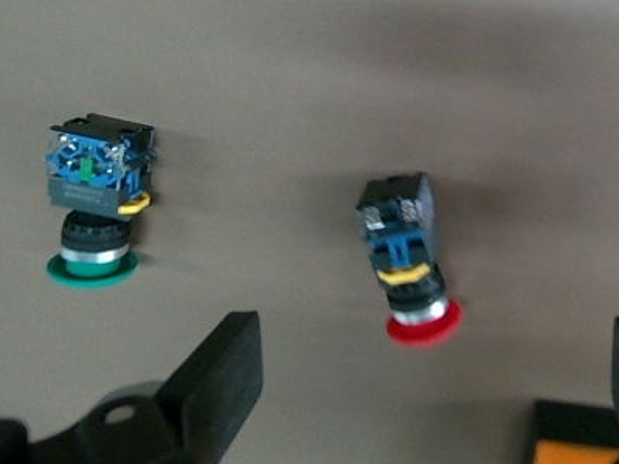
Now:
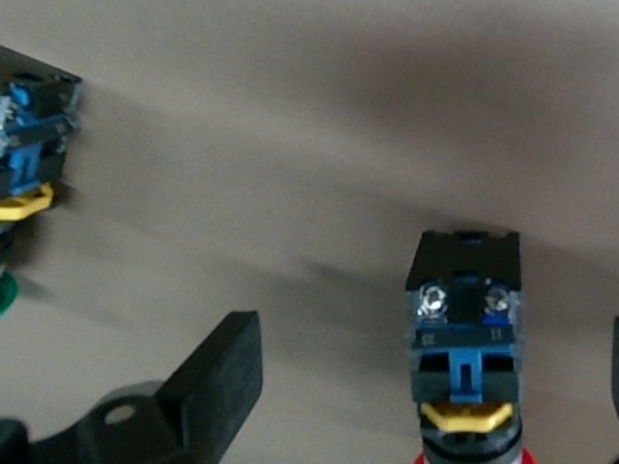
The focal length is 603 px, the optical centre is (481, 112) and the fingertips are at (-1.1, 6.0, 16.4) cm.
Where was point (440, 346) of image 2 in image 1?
[381, 238]
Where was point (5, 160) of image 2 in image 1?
[124, 179]
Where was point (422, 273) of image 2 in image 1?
[366, 200]
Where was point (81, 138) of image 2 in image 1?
[158, 161]
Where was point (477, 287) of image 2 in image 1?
[395, 203]
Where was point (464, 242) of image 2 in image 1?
[391, 182]
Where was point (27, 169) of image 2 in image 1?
[134, 184]
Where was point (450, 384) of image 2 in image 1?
[391, 258]
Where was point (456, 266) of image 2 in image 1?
[384, 194]
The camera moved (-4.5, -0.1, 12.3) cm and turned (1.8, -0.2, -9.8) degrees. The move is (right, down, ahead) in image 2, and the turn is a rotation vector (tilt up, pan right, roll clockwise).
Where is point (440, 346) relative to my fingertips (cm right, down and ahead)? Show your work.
In image 1: (381, 238)
Lens distortion: small
Without the rotation = (381, 238) rotated by (-1.8, 0.2, 9.8) degrees = (361, 239)
Shift in y = 239 - 346 = -107 px
Pixels from centre = 239 - 112 = 127 px
Depth = (focal length × move down - pixels from centre × move ahead) / shift = (603 × (-0.1) - 127 × 12.3) / (-107) = (-60.3 - 1562.1) / (-107) = -1622.4 / (-107) = 15.2 cm
Right of the camera = (x - centre x) × depth / focal length = (440 - 481) × 15.2 / 603 = -1.0 cm
Down from the camera = (y - centre y) × depth / focal length = (346 - 112) × 15.2 / 603 = 5.9 cm
Offset = (right, down, depth) - fingertips = (-1.0, 5.9, 15.2) - (-1.1, 6.0, 16.4) = (0.1, -0.1, -1.2) cm
Would closing now pinch that exact spot? yes
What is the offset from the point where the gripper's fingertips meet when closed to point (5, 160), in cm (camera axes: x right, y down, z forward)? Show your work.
In image 1: (124, 179)
Lens distortion: small
Without the rotation = (124, 179) rotated by (-1.8, 0.2, 9.8) degrees = (118, 136)
Shift in x = 118 - 5 = 113 px
Pixels from centre = 118 - 481 = -363 px
Depth = (focal length × move right - pixels from centre × move ahead) / shift = (603 × (-4.5) - (-363) × 12.3) / 113 = (-2713.5 - (-4464.9)) / 113 = 1751.4 / 113 = 15.5 cm
Right of the camera ≈ -12.4 cm
Down from the camera ≈ 1.3 cm
Offset = (right, down, depth) - fingertips = (-12.4, 1.3, 15.5) - (-1.1, 6.0, 16.4) = (-11.3, -4.7, -0.9) cm
Would closing now pinch that exact spot? no
